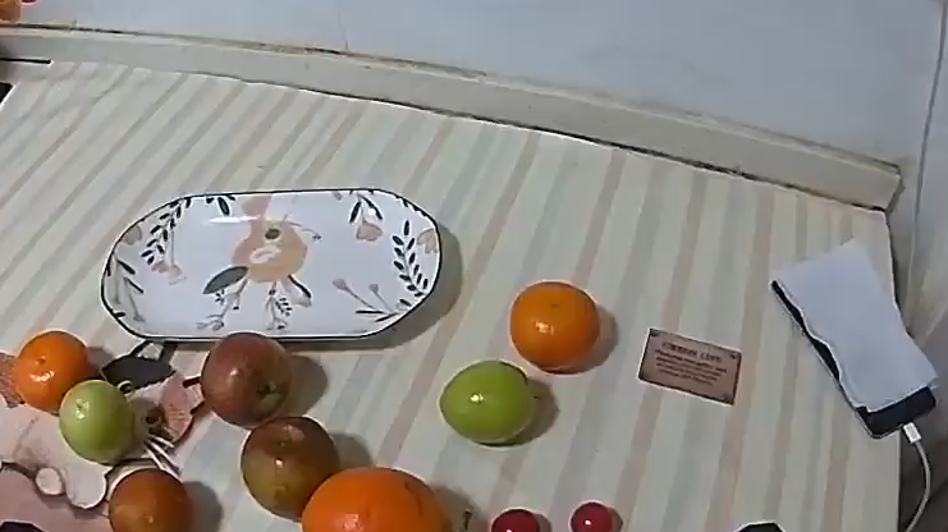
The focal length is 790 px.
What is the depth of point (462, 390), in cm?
51.6
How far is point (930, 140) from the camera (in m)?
0.576
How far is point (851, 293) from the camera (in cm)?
56.2
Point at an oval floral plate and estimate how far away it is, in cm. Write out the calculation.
Position in the image: (219, 262)
Endpoints: (103, 268), (440, 263)
Size in pixels = sqrt((440 - 103)**2 + (268 - 263)**2) = 337 px
Physical size ~ 28.2 cm
Depth = focal length * physical size / size in pixels = 790 * 28.2 / 337 = 66.1 cm
